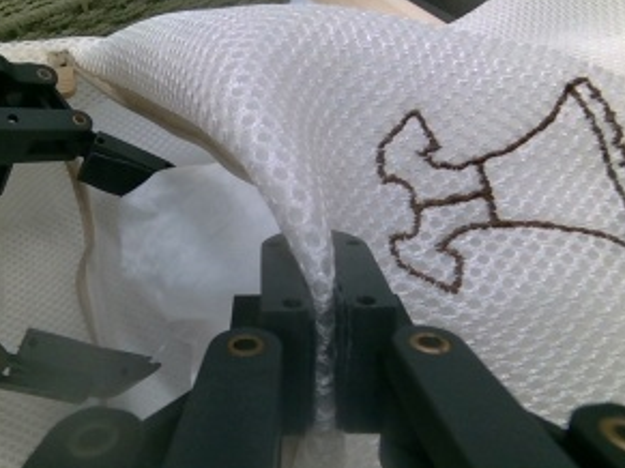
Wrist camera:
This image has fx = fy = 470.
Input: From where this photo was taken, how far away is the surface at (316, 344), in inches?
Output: 3.3 in
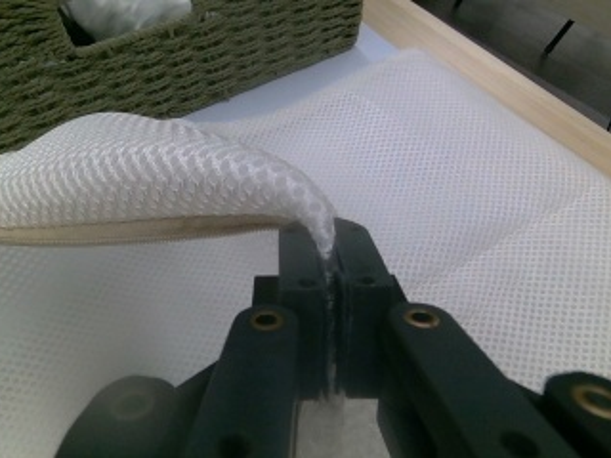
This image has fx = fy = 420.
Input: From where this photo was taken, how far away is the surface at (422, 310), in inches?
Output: 2.9 in
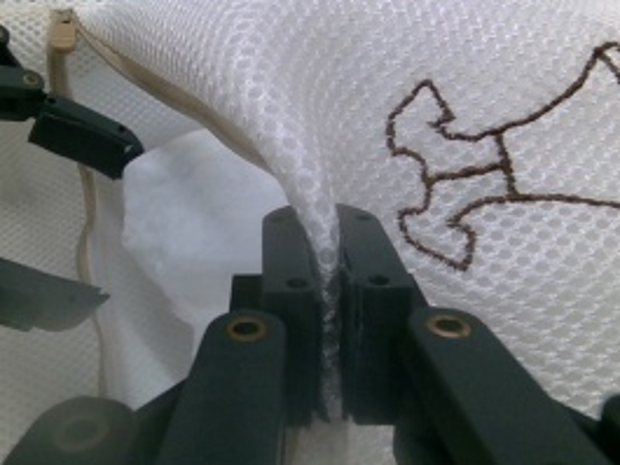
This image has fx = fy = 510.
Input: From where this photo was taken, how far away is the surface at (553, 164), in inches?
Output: 5.2 in
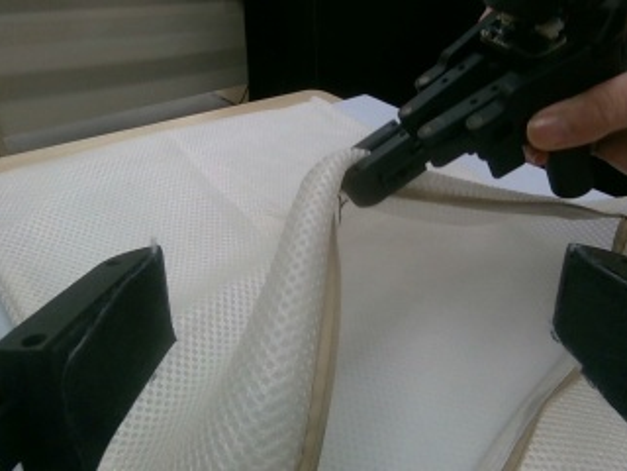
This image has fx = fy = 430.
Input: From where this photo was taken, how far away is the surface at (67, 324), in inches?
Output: 2.5 in
